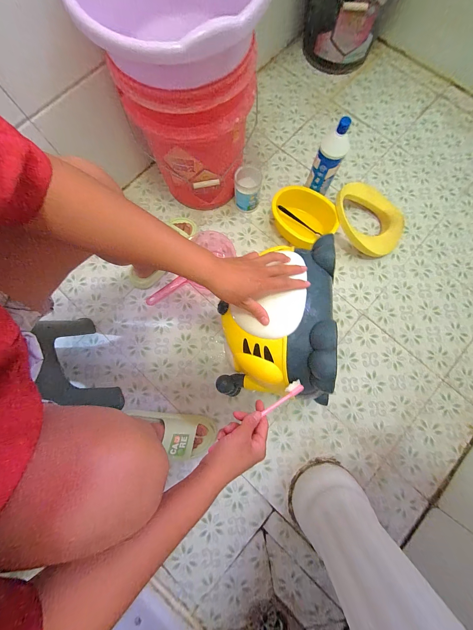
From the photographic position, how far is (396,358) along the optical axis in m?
0.715

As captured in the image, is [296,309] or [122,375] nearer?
[296,309]

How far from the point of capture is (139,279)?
0.728 m

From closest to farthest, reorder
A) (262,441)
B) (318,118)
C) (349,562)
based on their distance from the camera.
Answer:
1. (262,441)
2. (349,562)
3. (318,118)

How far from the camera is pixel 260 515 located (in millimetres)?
636

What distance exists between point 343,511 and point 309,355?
1.414 feet

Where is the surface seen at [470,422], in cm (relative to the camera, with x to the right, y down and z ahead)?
(69.7, 32.1, 68.7)

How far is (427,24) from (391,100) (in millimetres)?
309

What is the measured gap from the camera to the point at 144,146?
61.1cm

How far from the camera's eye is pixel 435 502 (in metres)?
0.642

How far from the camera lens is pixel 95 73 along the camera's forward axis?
0.515 m

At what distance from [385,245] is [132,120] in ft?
2.595

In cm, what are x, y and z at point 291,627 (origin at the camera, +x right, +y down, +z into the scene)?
(14.2, 81.3, 59.9)

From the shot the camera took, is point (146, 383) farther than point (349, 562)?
Yes

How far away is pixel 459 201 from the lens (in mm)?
819

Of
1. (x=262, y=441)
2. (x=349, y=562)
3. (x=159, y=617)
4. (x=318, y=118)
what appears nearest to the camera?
(x=262, y=441)

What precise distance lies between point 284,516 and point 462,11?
1.801 m

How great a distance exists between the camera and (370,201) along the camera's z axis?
2.408 feet

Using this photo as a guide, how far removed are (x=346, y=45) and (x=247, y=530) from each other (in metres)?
1.607

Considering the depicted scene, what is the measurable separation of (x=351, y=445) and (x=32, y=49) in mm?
1195

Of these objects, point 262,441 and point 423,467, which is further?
point 423,467

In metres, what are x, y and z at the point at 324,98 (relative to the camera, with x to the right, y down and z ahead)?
(0.337, -0.827, 0.880)

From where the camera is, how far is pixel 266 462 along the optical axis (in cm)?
66.0
